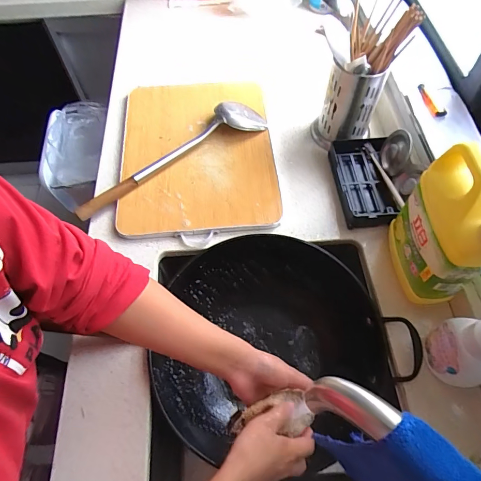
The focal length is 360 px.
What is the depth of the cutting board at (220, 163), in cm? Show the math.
Edges: (119, 168), (276, 168)
Real span ≈ 30.8 cm
Apparent span = 276 - 119 = 157 px
Distance = focal length × real span / apparent span = 360 × 30.8 / 157 = 70.6 cm
